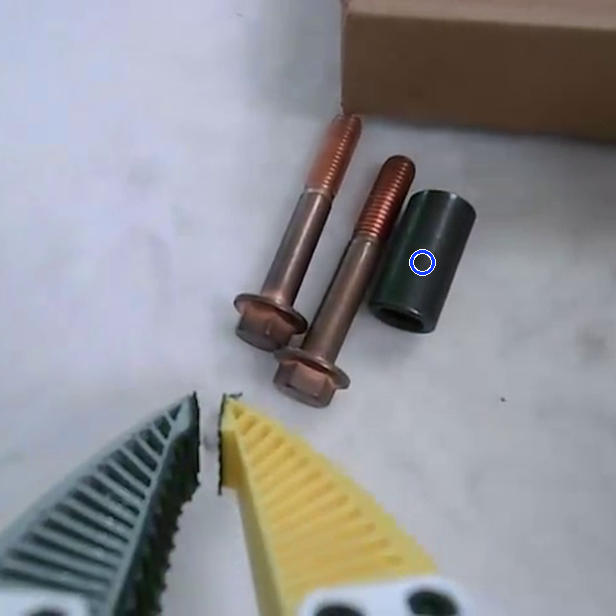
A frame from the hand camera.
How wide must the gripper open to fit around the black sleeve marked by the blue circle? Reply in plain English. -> Maybe 1.8 centimeters.
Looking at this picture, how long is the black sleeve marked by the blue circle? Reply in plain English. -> My estimate is 3.7 centimeters.
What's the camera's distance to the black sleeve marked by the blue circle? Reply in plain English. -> I'd estimate 14.5 centimeters.
